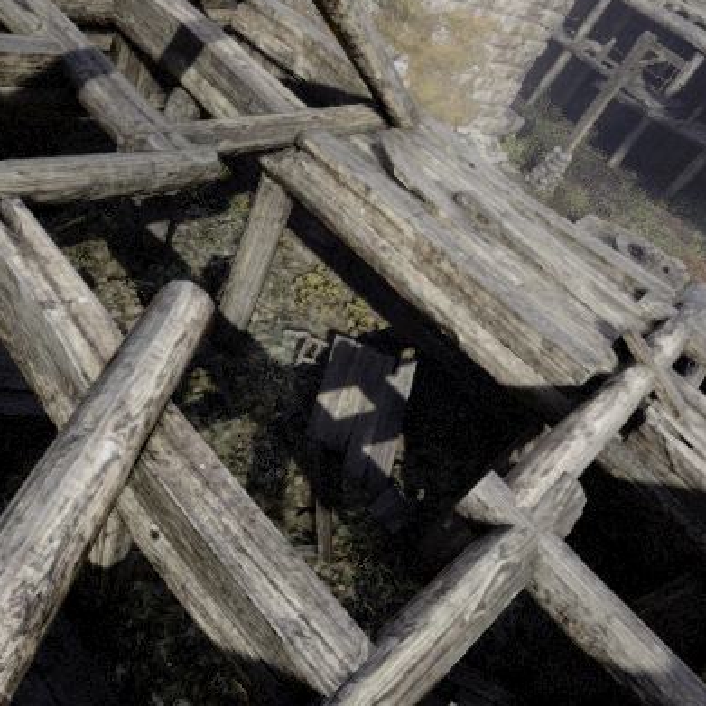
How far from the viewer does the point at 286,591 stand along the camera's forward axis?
321 cm

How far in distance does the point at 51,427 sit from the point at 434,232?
6349mm

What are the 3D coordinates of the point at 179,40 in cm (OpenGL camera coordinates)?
(-249, 445, -792)

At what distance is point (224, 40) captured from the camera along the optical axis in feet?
26.1

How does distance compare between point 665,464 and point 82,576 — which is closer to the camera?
point 82,576

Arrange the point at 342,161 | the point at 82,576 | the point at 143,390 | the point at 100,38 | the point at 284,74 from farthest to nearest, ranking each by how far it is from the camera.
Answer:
the point at 284,74
the point at 100,38
the point at 342,161
the point at 82,576
the point at 143,390

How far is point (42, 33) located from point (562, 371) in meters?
6.91

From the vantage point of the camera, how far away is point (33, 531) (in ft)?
8.17

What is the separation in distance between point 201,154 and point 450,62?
12.3 metres

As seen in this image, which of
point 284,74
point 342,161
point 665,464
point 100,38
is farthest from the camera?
point 284,74

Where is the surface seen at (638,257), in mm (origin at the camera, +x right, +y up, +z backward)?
(7429, 2540, -15828)

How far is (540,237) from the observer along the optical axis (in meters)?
7.70

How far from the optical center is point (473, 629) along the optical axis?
3.53 metres

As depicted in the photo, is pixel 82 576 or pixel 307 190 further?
pixel 307 190

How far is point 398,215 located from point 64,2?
6227 mm

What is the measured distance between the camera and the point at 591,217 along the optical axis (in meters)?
16.8

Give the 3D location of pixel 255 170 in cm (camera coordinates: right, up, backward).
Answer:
(-204, 374, -1160)

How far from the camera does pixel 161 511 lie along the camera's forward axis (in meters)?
3.44

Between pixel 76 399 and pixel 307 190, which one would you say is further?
pixel 307 190

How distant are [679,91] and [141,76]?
69.8 feet

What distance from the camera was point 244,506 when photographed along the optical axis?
3.44 m

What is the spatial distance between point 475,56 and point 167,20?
35.5ft

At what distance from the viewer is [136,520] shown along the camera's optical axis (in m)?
3.62
